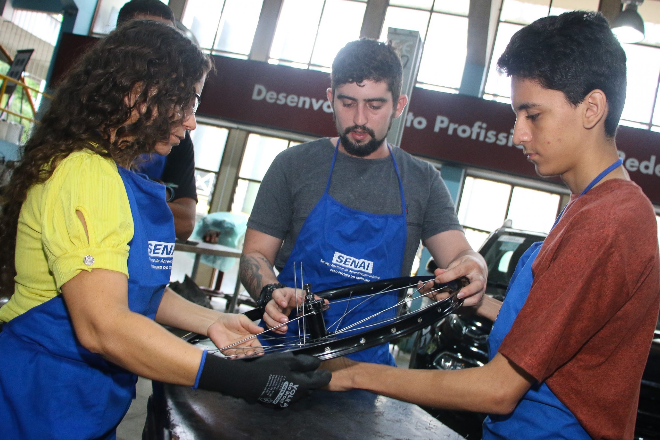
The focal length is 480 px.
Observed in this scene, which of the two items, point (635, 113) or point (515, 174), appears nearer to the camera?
point (515, 174)

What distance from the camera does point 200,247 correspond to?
17.7ft

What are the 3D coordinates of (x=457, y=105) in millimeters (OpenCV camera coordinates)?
(2020, -1807, 7660)

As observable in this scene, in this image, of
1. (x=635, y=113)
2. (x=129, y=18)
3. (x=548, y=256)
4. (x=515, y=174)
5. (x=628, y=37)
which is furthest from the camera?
(x=635, y=113)

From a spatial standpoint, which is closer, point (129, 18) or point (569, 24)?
point (569, 24)

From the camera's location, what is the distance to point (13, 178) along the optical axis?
115 centimetres

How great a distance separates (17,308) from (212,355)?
0.50 m

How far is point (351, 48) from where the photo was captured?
206 centimetres

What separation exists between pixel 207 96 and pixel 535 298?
7951 mm

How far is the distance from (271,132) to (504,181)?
4581 mm

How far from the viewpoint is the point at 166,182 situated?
244cm

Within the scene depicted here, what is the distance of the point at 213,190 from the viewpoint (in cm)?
985

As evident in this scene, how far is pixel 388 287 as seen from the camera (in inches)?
66.4

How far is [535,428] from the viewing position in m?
1.09

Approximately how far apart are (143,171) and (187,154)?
27 centimetres

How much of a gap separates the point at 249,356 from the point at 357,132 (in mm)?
1183

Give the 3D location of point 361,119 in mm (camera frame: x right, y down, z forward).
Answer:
(133, -419, 2020)

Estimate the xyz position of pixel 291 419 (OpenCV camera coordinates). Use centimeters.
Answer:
(-10, 54, 132)

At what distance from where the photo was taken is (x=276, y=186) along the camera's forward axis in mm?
2061

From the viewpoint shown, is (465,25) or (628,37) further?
(465,25)

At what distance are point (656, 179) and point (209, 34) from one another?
9.02m

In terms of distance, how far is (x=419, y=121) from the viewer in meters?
7.80

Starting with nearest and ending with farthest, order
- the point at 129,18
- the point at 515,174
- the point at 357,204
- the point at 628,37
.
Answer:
the point at 357,204, the point at 129,18, the point at 628,37, the point at 515,174
